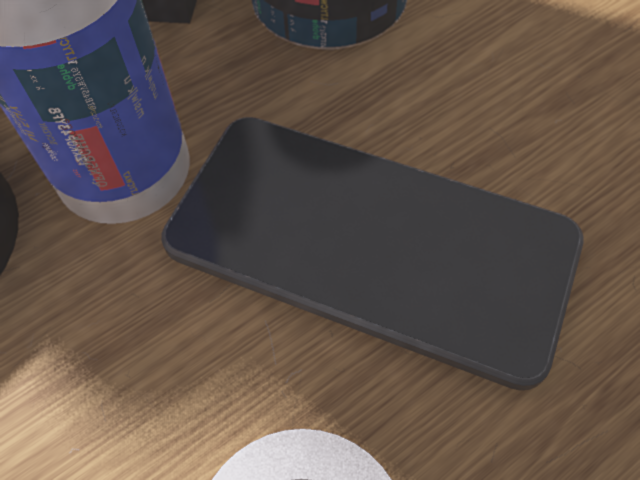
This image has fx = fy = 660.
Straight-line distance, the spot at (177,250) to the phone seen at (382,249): 74 mm.
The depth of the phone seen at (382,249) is 238 mm.
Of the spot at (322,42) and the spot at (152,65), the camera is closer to the spot at (152,65).
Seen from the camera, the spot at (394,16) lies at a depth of 298 mm.
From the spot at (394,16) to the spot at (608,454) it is 199 mm.
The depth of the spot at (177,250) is 240 mm.
